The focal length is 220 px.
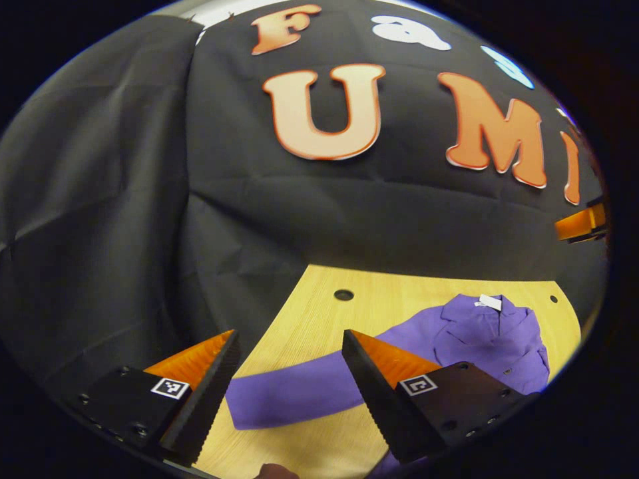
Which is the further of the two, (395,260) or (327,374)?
(395,260)

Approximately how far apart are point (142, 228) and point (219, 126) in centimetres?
50.2

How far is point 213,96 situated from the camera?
21.70 inches

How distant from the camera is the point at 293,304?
1.792ft

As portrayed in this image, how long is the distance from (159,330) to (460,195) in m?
1.18

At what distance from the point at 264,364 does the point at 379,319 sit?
29.5cm

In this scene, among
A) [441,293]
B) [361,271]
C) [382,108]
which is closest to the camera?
[382,108]

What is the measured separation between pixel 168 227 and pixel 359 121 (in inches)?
30.61

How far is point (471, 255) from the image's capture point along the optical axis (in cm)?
59.4

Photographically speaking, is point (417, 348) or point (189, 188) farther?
point (189, 188)

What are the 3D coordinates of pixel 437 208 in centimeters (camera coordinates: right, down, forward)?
(35.4, -10.4, 55.9)

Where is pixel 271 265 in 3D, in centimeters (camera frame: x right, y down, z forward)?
(-18.7, 11.4, 81.0)

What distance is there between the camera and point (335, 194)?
0.64 meters

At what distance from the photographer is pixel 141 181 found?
1.652 feet

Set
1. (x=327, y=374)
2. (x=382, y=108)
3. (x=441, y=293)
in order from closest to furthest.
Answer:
(x=327, y=374), (x=382, y=108), (x=441, y=293)

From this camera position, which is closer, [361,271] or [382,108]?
[382,108]

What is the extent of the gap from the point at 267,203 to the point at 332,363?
593 mm

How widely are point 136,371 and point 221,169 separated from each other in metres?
0.79

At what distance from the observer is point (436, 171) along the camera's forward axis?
19.84 inches

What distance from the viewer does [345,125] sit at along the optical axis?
519 mm

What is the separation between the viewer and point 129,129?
393 mm

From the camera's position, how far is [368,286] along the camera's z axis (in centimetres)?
63.1

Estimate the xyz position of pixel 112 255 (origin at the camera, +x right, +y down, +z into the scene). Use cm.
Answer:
(-63.7, 5.5, 42.7)
